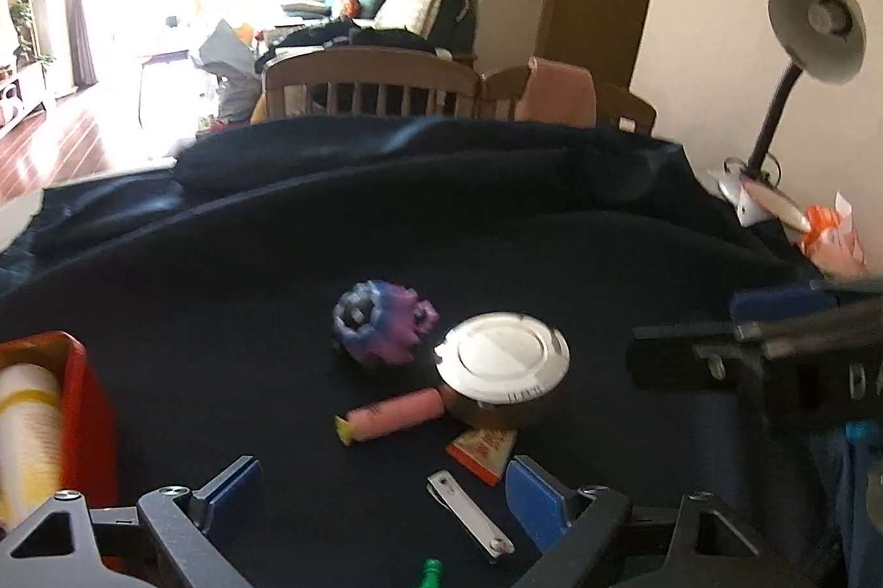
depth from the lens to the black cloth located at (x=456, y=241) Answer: It's about 39.6 cm away.
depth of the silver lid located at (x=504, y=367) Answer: It's about 25.7 cm away.
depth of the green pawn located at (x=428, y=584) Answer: It's about 20.1 cm away.
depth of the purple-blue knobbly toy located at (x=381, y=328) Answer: It's about 27.0 cm away.
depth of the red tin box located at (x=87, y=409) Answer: It's about 21.2 cm away.
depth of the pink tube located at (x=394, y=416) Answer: It's about 26.0 cm away.
